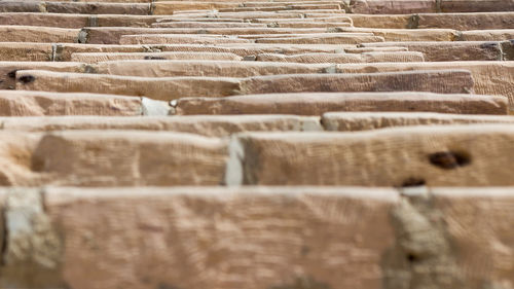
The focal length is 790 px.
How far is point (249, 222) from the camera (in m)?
2.67
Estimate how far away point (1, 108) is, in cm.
336.9
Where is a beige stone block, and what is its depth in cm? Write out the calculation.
Location: (343, 102)
Opposite edges: (177, 105), (507, 105)
Span in the image = 507 - 177 = 330 px
True span ~ 140.0 cm
Depth = focal length * true span / span in the image = 790 * 140.0 / 330 = 335.2 cm
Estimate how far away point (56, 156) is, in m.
2.90
